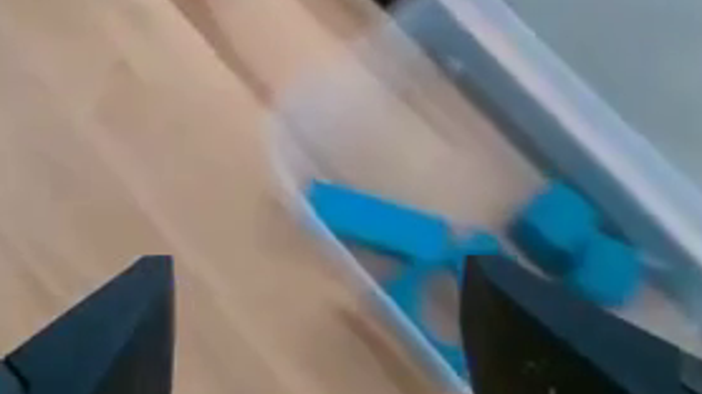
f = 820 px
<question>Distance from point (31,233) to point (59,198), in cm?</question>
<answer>2.3</answer>
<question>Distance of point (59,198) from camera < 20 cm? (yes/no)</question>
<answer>No.</answer>
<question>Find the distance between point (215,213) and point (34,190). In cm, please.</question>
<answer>9.8</answer>
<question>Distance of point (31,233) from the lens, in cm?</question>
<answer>41.4</answer>
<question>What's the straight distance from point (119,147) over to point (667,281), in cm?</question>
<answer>30.1</answer>
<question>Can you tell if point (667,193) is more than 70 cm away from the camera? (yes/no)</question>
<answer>No.</answer>
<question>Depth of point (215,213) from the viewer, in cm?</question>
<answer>43.5</answer>
